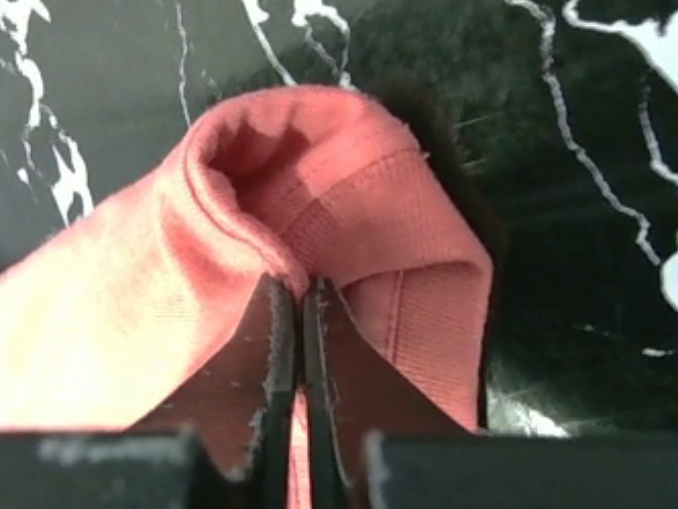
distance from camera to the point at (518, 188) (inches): 5.2
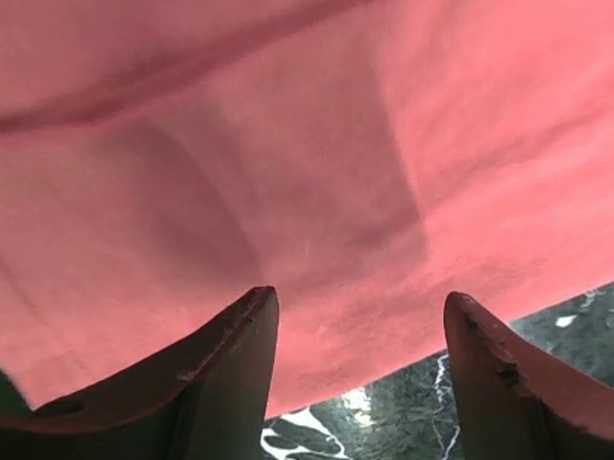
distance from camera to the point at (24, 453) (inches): 1.9
